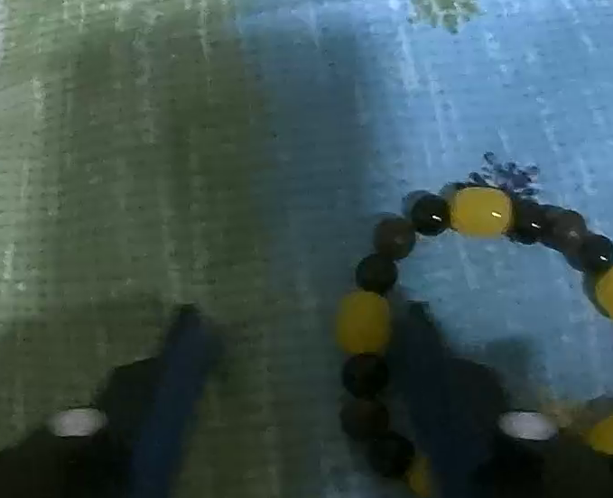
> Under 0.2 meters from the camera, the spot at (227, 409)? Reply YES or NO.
YES
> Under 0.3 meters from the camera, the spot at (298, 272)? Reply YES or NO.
YES
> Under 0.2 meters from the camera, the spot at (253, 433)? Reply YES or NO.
YES
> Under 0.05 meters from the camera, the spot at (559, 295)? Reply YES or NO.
NO
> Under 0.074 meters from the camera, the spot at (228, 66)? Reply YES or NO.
NO
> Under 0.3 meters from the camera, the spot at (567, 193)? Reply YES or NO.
YES
